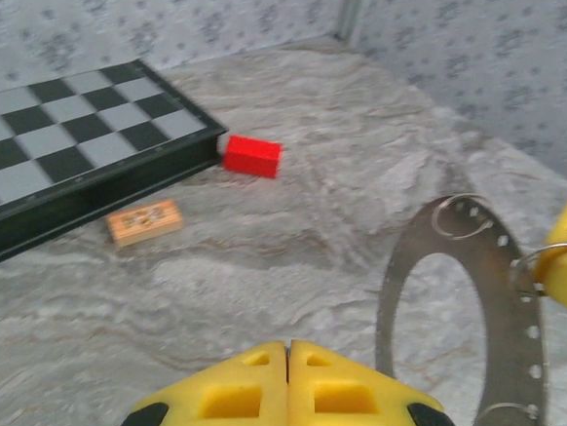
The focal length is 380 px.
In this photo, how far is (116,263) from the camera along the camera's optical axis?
32.6 centimetres

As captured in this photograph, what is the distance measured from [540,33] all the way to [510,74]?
66 mm

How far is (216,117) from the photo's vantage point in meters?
0.500

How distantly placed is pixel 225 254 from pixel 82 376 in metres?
0.148

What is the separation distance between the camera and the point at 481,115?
67.7 centimetres

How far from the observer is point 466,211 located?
17.1 centimetres

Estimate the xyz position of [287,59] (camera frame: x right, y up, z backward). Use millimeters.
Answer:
(7, 258, -651)

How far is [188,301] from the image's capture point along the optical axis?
314 mm

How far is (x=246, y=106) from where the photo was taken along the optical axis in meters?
0.529

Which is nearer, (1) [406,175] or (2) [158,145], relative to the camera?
(2) [158,145]

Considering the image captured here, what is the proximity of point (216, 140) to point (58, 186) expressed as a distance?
6.47 inches

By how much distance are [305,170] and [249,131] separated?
9.4cm

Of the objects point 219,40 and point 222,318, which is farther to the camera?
point 219,40

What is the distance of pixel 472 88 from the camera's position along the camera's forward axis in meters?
0.672

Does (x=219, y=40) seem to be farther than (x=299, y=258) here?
Yes

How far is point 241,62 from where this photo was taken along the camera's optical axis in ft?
2.016

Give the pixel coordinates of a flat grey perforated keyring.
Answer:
(514, 329)

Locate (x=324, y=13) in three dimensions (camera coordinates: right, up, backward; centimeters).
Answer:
(8.1, 39.3, -75.9)
